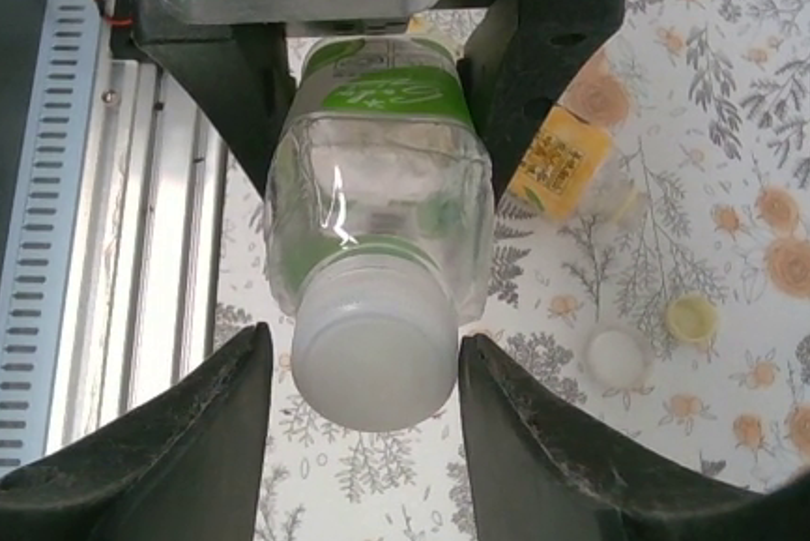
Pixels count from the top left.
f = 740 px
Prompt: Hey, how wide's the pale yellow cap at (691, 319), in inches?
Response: About 1.3 inches across.

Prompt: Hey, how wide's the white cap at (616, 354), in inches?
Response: About 1.7 inches across.

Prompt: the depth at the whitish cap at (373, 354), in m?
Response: The depth is 0.140 meters.

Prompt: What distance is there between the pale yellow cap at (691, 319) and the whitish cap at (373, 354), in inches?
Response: My estimate is 15.4 inches.

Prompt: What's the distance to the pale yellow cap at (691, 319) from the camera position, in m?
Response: Around 0.471 meters.

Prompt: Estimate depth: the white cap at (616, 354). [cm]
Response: Somewhere near 46.2 centimeters.

